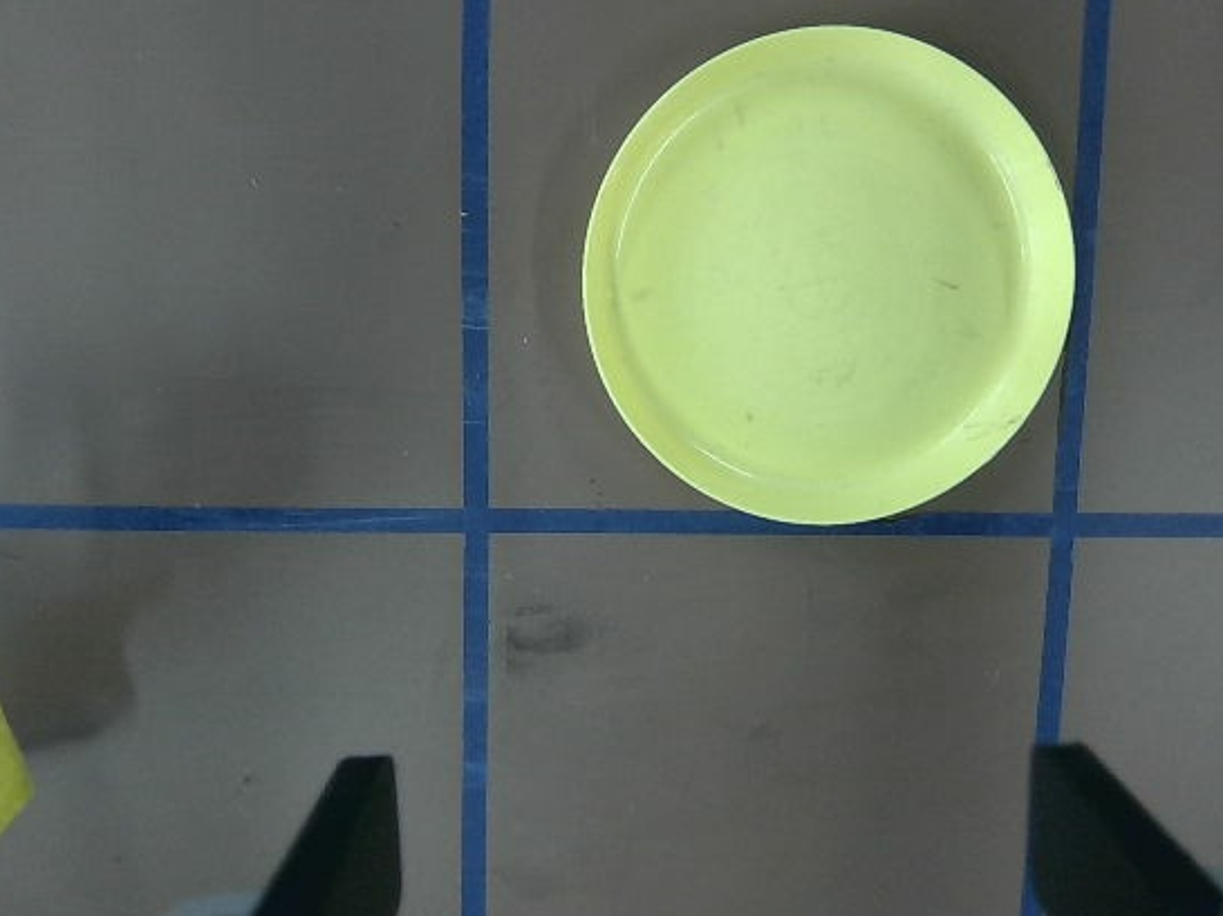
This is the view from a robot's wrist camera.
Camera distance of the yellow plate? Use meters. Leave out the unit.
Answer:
0.403
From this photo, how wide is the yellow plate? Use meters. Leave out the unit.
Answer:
0.187
